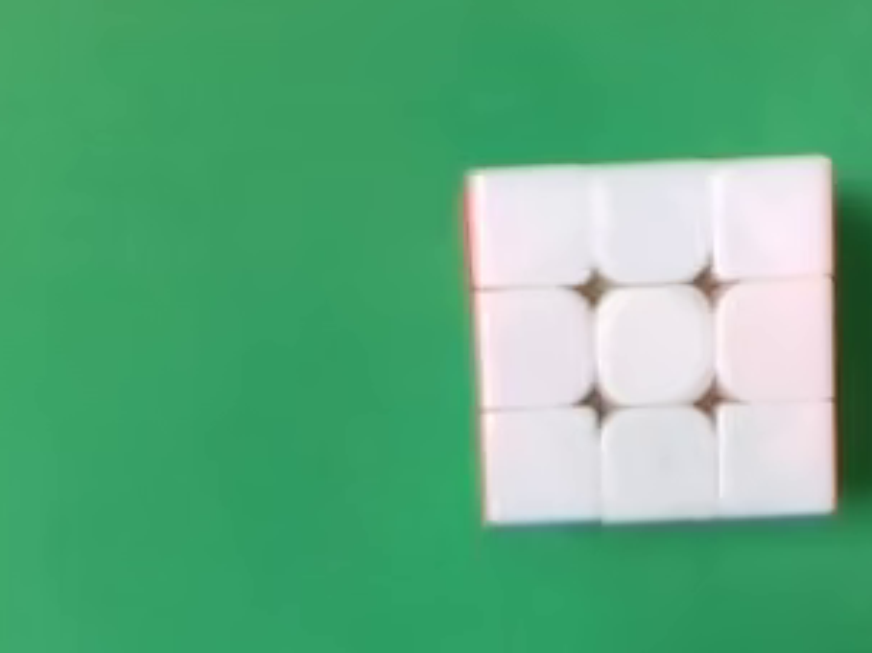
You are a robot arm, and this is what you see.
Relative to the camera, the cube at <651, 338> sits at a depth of 280 millimetres.
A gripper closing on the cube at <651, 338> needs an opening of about 57 millimetres.
